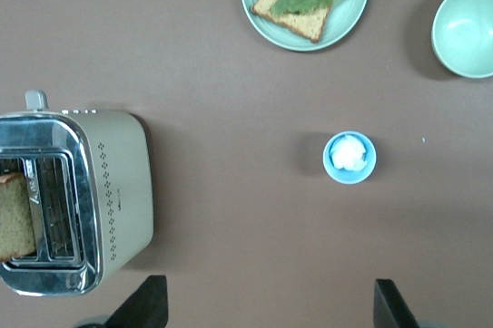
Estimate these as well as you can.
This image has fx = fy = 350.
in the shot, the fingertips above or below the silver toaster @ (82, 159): below
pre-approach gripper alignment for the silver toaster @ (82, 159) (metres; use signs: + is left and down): 0.261, -0.045
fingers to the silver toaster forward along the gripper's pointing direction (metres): 0.288
